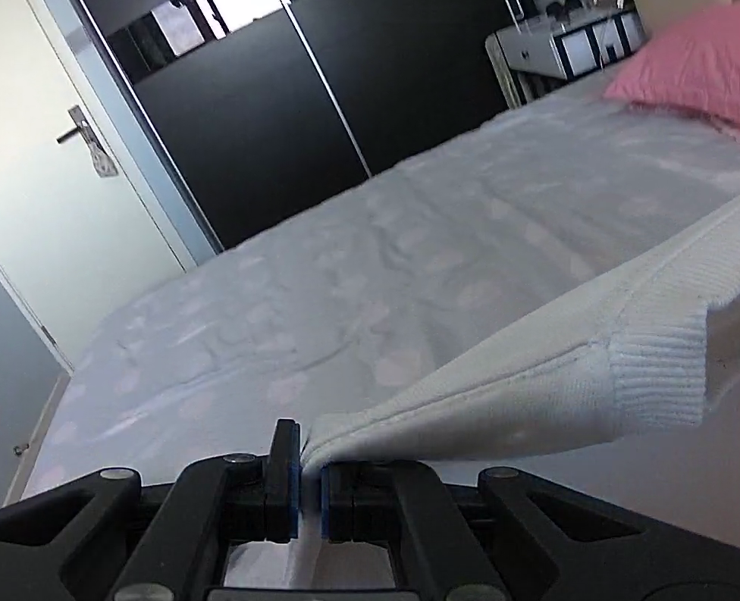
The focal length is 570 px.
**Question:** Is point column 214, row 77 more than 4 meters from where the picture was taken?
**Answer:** no

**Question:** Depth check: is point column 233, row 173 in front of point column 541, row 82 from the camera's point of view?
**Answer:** no

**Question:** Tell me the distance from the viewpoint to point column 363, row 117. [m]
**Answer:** 2.23 meters

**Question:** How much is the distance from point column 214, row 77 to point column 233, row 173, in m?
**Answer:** 0.41 meters

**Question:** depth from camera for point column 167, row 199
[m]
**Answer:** 2.18 meters

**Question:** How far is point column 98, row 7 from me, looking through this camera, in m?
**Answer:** 1.82 meters

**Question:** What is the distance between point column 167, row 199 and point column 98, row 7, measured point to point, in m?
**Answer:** 0.86 meters

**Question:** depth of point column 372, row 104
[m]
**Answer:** 2.22 meters

